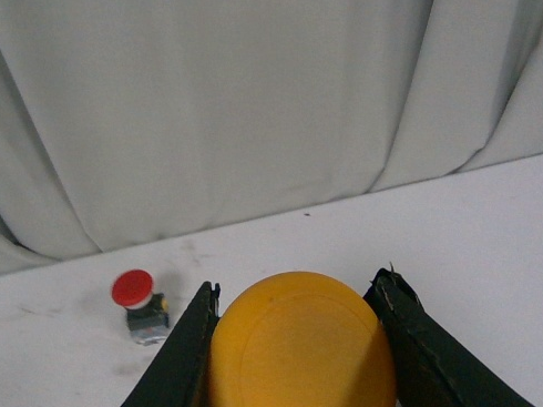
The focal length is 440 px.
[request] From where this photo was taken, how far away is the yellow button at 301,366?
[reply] 7.9 centimeters
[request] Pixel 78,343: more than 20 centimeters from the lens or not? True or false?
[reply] true
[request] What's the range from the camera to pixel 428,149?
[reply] 49.3 centimeters
